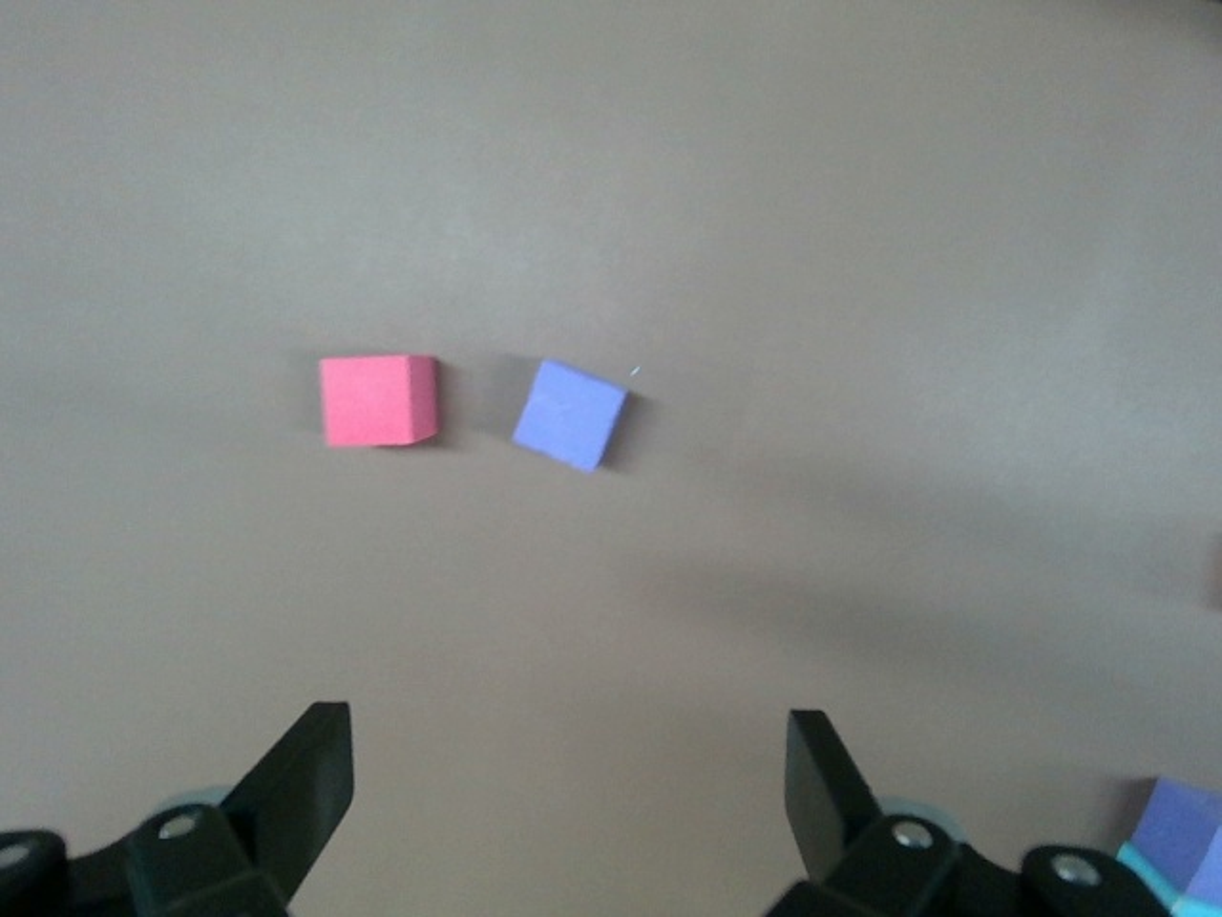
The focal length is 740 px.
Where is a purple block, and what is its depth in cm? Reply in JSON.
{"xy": [566, 425], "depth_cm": 49.2}
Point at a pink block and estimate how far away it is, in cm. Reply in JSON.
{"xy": [379, 400], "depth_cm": 49.7}
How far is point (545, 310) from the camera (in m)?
0.541
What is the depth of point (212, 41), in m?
0.525
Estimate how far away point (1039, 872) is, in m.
0.096
